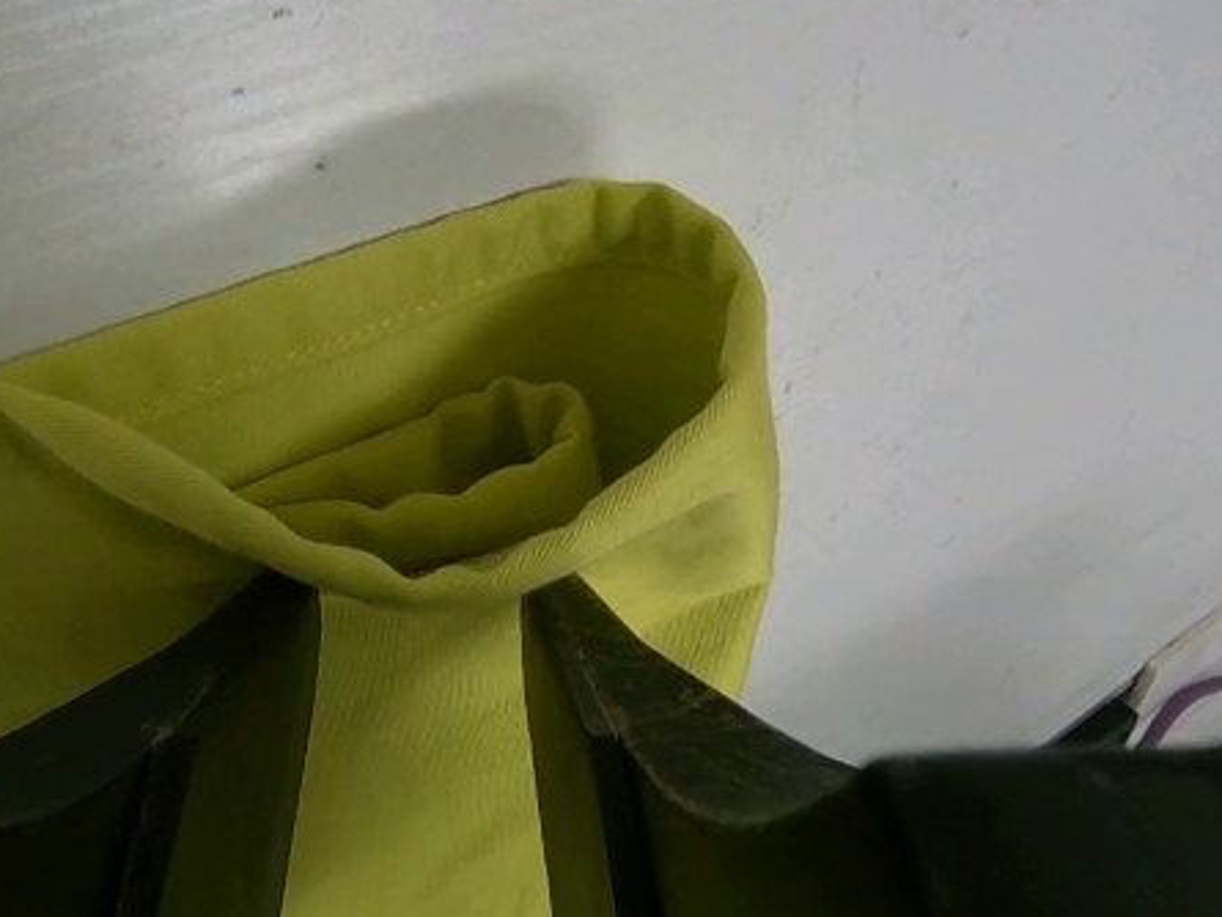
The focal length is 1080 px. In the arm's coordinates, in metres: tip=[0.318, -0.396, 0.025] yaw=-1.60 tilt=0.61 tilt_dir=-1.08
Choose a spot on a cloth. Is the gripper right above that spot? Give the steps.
Cloth: at (448, 415)
Where the gripper would land: (410, 574)
Gap right in the image ≈ 0.009 m
Gap up in the image ≈ 0.020 m
Image right, in the arm's axes = (cos(yaw), sin(yaw)) = (cos(-1.60), sin(-1.60)) = (-0.029, -1.000)
Image up, in the arm's axes = (-sin(yaw), cos(yaw)) = (1.000, -0.029)
Move = gap right × image right + gap up × image up = 0.009 × (-0.029, -1.000) + 0.020 × (1.000, -0.029) = (0.020, -0.010) m
New position = tip + move = (0.318, -0.396) + (0.020, -0.010) = (0.338, -0.406) m
Length of the move = √(0.020² + (-0.010)²) = 0.022 m
Lined up (within 0.02 m)? 0.022 ≥ 0.02, so no
